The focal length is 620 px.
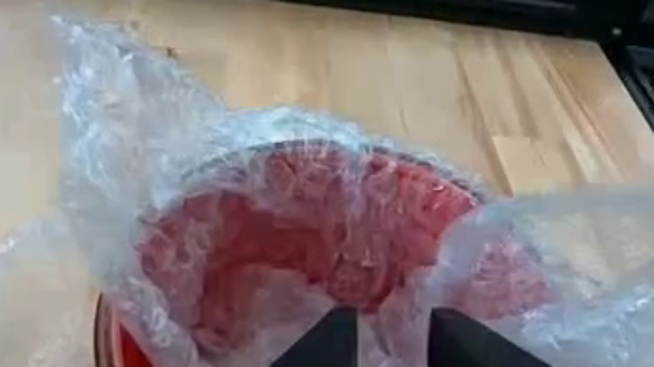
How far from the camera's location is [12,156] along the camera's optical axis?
25.1 centimetres

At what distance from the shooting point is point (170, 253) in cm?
11.7

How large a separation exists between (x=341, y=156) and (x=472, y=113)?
0.22 m

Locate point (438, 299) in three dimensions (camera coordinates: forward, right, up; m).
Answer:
(0.115, 0.021, -0.022)

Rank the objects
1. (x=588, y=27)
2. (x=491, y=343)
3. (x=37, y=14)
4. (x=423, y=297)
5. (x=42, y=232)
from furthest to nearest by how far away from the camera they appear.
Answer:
(x=588, y=27) → (x=37, y=14) → (x=42, y=232) → (x=423, y=297) → (x=491, y=343)

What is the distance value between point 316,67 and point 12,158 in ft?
0.50

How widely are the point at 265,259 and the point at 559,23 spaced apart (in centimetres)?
33.7

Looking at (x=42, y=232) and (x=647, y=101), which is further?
(x=647, y=101)

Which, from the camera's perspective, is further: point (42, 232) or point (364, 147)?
point (42, 232)

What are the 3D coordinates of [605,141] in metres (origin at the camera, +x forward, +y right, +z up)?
(0.331, 0.151, 0.022)

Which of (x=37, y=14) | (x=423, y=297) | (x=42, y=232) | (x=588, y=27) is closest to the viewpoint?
(x=423, y=297)

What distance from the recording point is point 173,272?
11.7cm

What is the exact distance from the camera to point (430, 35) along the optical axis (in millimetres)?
369

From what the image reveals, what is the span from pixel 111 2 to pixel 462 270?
0.918 feet

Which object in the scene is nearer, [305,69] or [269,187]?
[269,187]

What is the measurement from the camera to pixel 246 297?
0.400 ft

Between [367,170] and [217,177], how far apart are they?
0.03 metres

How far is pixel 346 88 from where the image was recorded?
0.32 meters

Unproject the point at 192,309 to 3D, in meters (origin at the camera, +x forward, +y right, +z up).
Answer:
(0.118, -0.026, -0.024)

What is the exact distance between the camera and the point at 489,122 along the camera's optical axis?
32.3 centimetres

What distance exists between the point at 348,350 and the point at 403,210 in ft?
0.14

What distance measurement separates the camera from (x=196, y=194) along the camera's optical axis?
0.12m

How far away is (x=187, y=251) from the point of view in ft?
0.39
